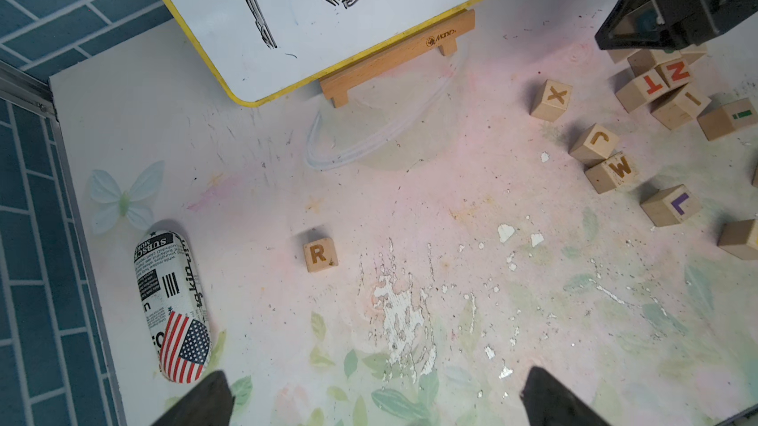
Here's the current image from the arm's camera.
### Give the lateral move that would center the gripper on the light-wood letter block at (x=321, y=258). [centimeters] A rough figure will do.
6 cm to the left

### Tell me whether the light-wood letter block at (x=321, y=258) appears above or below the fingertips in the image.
Above

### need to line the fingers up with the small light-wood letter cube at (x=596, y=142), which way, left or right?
Right

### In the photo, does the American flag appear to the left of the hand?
Yes

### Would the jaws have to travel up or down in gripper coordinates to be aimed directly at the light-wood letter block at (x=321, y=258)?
Down

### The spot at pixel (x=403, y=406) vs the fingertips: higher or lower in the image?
Lower

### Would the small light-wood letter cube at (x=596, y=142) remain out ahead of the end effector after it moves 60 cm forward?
No

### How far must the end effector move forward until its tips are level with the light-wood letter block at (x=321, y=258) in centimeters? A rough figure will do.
About 21 cm

